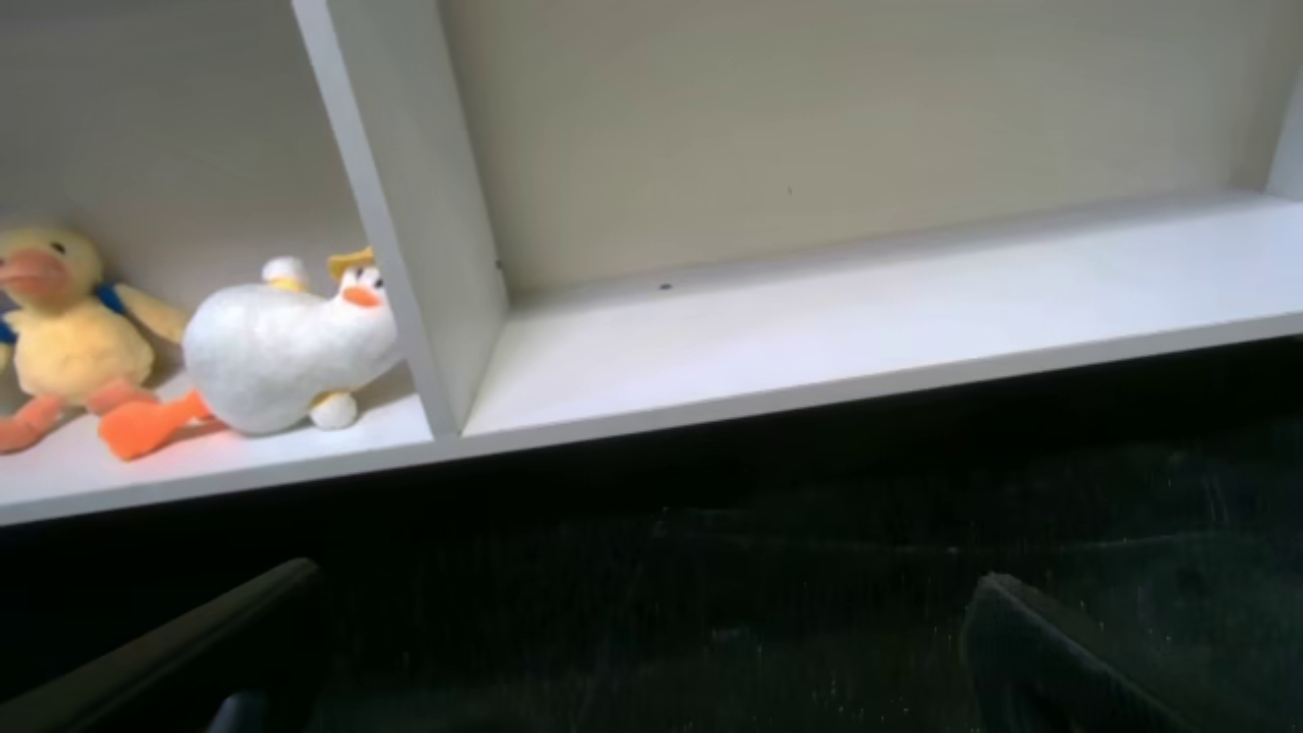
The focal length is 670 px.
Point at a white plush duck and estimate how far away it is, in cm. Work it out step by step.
Location: (288, 349)
Edges: (235, 287), (256, 432)
Apparent size = √((256 - 235)² + (432 - 287)²) = 147 px
Physical size ≈ 7.6 cm
Depth = focal length × physical size / apparent size = 670 × 7.6 / 147 = 34.6 cm
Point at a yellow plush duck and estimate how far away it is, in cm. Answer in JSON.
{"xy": [78, 349], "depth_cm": 39.2}
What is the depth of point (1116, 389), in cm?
40.6
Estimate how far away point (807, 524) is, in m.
0.355
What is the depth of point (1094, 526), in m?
0.321
